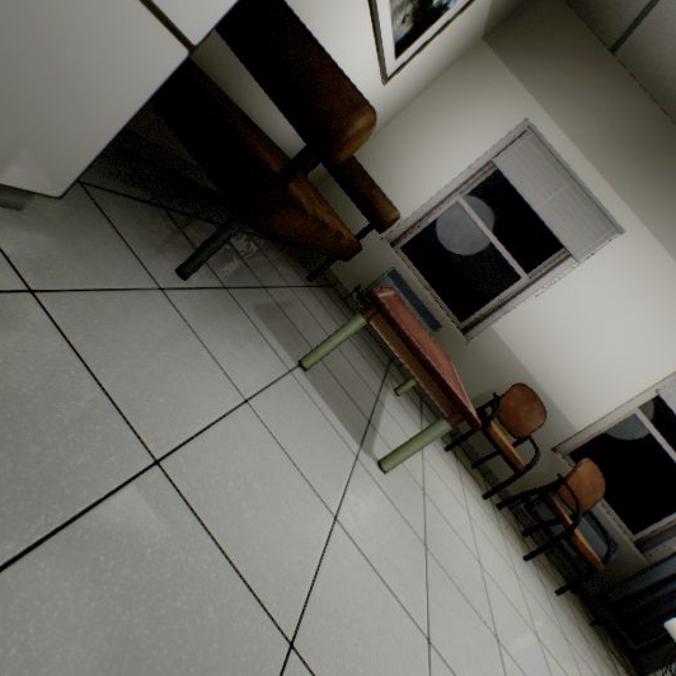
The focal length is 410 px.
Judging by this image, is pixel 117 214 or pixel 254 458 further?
pixel 117 214

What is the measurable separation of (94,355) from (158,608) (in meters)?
0.57

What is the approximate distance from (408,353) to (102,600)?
1504mm

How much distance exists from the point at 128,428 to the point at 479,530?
2.60 m

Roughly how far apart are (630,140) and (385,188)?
2.23 meters

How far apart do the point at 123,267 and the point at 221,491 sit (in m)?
0.79

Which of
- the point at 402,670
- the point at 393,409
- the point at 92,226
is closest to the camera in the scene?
the point at 402,670

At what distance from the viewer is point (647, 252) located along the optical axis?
376cm

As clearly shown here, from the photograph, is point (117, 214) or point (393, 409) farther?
point (393, 409)

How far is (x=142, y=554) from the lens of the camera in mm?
772

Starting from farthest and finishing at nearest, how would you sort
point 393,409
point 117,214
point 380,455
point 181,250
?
1. point 393,409
2. point 380,455
3. point 181,250
4. point 117,214

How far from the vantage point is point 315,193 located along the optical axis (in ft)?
9.33

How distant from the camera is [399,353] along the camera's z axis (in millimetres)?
1953

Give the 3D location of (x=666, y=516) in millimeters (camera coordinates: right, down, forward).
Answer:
(3221, 1743, 4146)

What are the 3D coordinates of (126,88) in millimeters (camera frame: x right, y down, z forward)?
(-497, -586, 917)

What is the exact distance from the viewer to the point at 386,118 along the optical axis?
3892mm

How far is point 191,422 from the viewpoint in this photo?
111 cm

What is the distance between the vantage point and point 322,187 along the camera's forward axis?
4233 millimetres

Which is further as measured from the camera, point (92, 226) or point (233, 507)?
point (92, 226)

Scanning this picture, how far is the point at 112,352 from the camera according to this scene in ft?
3.39

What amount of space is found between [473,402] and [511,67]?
10.7 ft

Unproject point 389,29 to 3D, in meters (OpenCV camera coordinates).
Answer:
(0.34, -2.06, 2.62)

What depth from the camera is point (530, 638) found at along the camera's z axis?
2.25 metres
